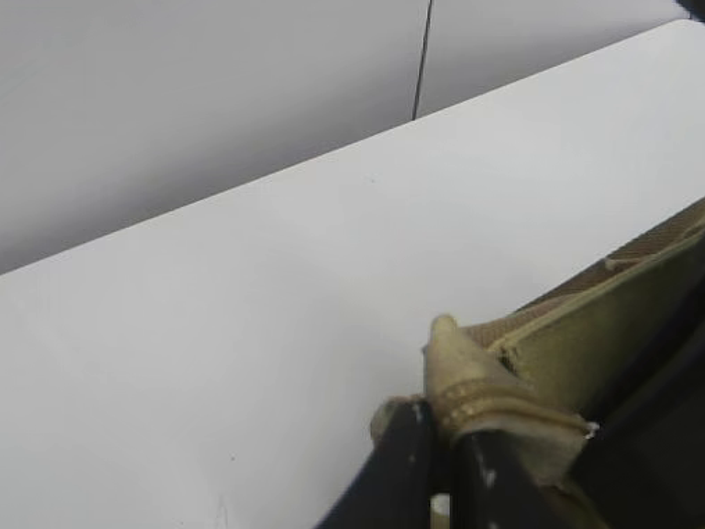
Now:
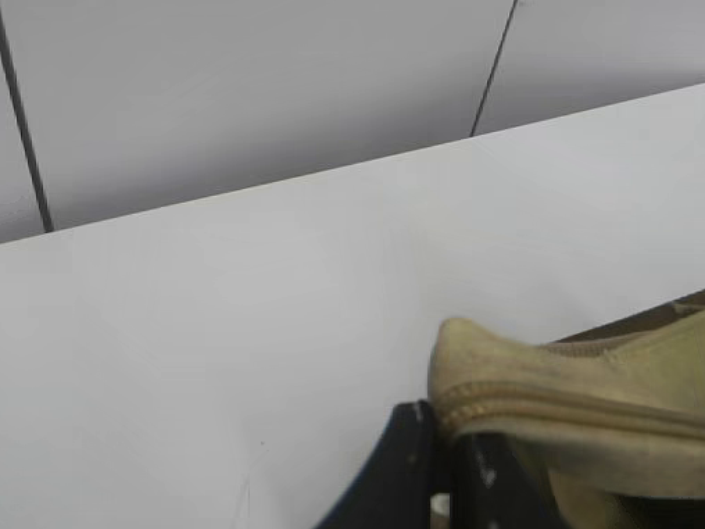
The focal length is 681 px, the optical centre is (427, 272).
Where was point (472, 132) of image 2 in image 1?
[414, 113]
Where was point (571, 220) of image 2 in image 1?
[519, 188]
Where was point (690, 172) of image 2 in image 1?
[630, 125]
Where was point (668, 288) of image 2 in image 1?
[621, 241]
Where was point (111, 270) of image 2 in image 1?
[62, 305]
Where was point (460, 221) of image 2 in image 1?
[409, 205]
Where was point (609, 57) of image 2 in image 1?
[537, 23]
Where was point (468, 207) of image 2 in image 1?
[416, 190]
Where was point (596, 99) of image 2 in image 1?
[530, 66]
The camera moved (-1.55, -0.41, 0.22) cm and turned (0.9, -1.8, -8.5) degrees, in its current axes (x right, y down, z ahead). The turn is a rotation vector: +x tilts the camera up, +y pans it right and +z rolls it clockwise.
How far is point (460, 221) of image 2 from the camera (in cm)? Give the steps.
Match in image 1: (409, 205)
Lens distortion: small
Corrected for the turn = (409, 205) rotated by (-0.9, 1.8, 8.5) degrees = (440, 215)
Shift in x = 440 - 460 = -20 px
Pixels from centre = 440 - 427 = 13 px
Depth = (focal length · move right - pixels from centre · move ahead) / shift = (681 · (-1.55) - 13 · 0.22) / (-20) = (-1055.55 - 2.86) / (-20) = -1058.41 / (-20) = 52.9 cm
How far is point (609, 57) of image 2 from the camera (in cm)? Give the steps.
Match in image 1: (537, 23)
Lens distortion: small
Corrected for the turn = (537, 23) rotated by (-0.9, 1.8, 8.5) degrees = (593, 54)
Shift in x = 593 - 609 = -16 px
Pixels from centre = 593 - 427 = 166 px
Depth = (focal length · move right - pixels from centre · move ahead) / shift = (681 · (-1.55) - 166 · 0.22) / (-16) = (-1055.55 - 36.52) / (-16) = -1092.07 / (-16) = 68.3 cm
